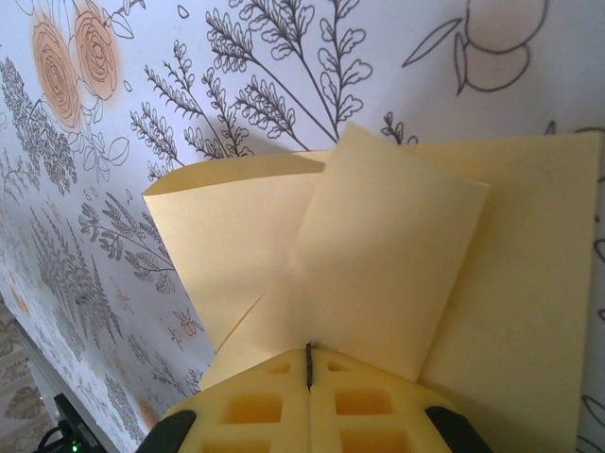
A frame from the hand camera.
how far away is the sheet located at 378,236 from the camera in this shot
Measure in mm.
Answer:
65 millimetres
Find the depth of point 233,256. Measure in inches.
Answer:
3.4 inches
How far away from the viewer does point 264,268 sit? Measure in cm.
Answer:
8.6 centimetres
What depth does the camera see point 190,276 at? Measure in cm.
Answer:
9.7 centimetres
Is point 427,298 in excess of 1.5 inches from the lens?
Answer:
yes
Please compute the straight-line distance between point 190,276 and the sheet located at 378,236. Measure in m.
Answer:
0.055 metres
